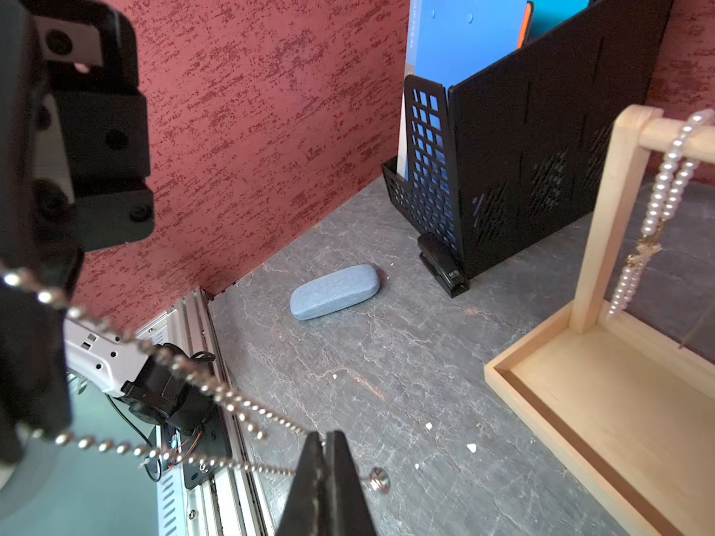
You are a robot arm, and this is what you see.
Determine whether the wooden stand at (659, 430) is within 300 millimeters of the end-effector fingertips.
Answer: no
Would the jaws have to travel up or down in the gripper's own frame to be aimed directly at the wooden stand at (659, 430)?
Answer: down
